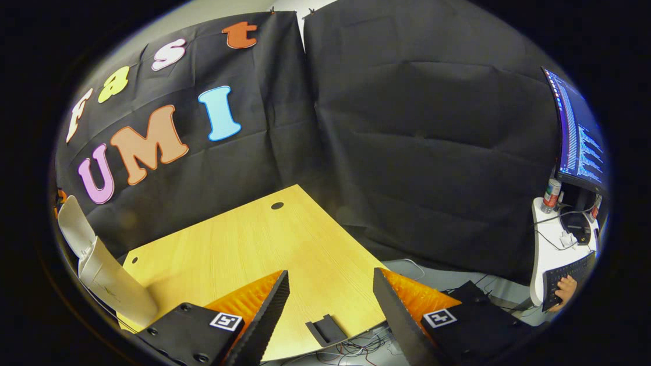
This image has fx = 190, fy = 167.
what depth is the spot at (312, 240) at 54.7 cm
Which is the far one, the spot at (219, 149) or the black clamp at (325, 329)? the spot at (219, 149)
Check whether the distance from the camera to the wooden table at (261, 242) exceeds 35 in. no
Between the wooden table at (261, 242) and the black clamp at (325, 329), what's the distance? 40.3 cm
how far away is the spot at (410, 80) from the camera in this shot 56.7 cm
